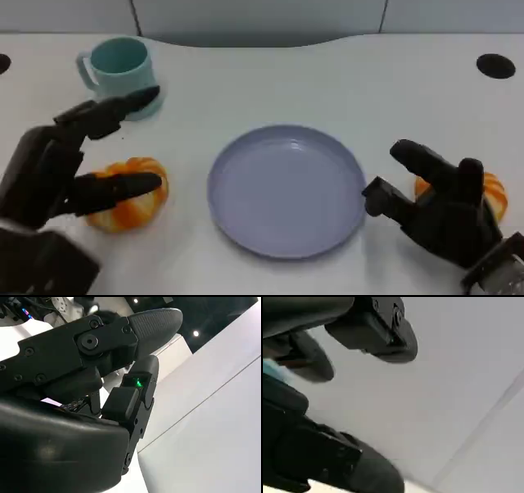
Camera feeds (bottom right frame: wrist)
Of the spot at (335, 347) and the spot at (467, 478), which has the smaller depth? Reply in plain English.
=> The spot at (335, 347) is nearer the lens.
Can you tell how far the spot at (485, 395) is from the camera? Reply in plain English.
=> The camera is 57.5 centimetres from the spot at (485, 395).
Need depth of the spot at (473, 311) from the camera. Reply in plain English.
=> That's 53.4 centimetres.
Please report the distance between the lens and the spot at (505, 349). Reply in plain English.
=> Estimated at 55.7 centimetres.
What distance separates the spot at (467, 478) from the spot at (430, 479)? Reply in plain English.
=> Just about 7.4 centimetres.
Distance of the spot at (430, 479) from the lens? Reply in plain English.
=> Around 60.3 centimetres.
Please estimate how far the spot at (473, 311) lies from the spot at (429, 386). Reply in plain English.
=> Looks like 15.0 centimetres.
